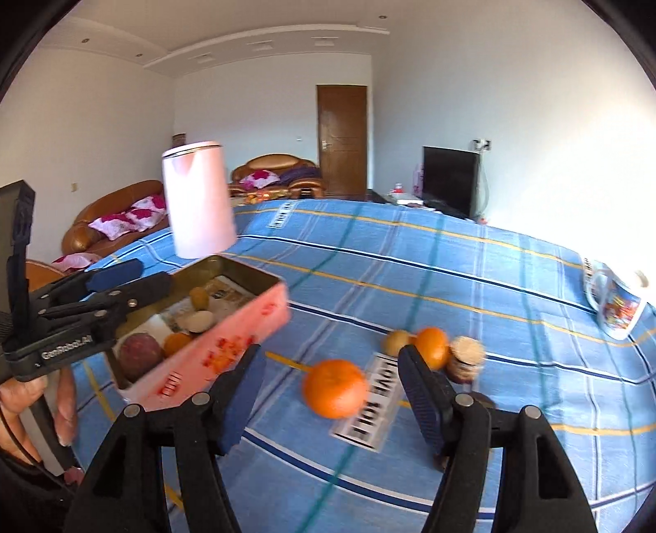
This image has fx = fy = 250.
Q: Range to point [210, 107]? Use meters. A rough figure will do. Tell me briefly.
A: The distance between the lens and point [210, 107] is 3.41 meters.
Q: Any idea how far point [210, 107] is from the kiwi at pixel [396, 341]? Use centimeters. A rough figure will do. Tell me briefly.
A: Point [210, 107] and the kiwi at pixel [396, 341] sit about 476 centimeters from each other.
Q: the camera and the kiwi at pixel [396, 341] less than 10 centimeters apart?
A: no
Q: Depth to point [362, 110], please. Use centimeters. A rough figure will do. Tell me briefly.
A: The depth of point [362, 110] is 383 centimeters.
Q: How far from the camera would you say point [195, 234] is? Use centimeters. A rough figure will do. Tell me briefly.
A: The z-distance from the camera to point [195, 234] is 43 centimeters.
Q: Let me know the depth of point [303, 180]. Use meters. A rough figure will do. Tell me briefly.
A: Point [303, 180] appears at a camera distance of 3.30 meters.
